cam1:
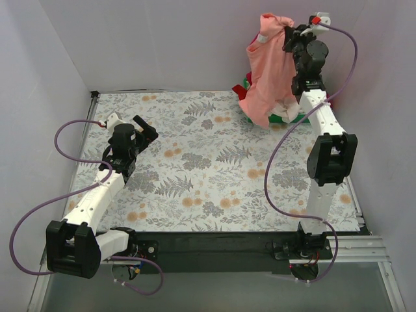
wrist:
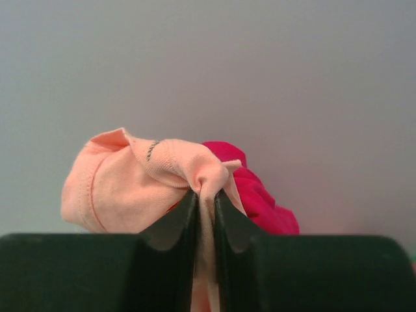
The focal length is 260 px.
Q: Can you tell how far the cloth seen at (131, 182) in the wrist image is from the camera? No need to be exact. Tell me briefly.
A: It's 6 inches away.
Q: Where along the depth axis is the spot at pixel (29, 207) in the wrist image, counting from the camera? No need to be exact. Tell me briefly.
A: Depth: 17 inches.
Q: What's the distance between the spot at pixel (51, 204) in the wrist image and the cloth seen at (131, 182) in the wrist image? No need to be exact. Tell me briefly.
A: The distance is about 14 inches.
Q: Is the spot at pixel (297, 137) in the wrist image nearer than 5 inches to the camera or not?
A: No
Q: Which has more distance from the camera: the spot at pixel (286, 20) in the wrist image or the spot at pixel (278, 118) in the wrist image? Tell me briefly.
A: It would be the spot at pixel (278, 118) in the wrist image.
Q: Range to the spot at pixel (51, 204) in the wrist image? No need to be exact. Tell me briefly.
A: Depth: 17 inches.
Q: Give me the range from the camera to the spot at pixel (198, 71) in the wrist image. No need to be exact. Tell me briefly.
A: About 10 inches.
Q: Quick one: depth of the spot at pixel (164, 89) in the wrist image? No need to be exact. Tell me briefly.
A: Around 10 inches.
